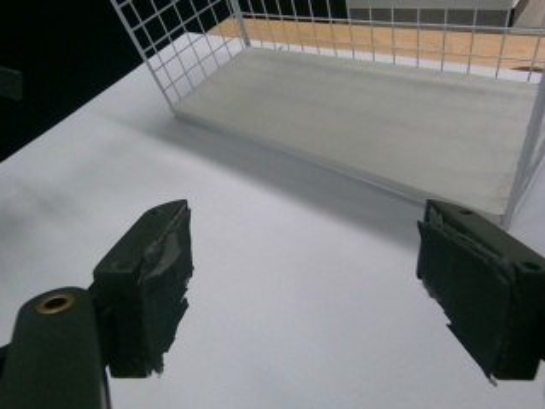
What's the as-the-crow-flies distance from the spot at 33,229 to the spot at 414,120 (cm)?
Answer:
The Euclidean distance from the spot at 33,229 to the spot at 414,120 measures 41.2 centimeters.
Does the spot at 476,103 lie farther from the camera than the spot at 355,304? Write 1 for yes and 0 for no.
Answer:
1
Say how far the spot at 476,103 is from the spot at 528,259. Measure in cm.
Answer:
The 3D distance between the spot at 476,103 and the spot at 528,259 comes to 30.5 centimeters.
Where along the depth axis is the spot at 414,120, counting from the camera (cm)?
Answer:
The spot at 414,120 has a depth from the camera of 33.2 centimeters.
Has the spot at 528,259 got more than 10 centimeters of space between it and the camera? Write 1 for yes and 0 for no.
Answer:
0
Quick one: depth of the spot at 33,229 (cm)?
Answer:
The picture puts the spot at 33,229 at a depth of 40.6 centimeters.
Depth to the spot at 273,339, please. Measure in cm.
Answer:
The spot at 273,339 appears at a camera distance of 24.9 centimeters.
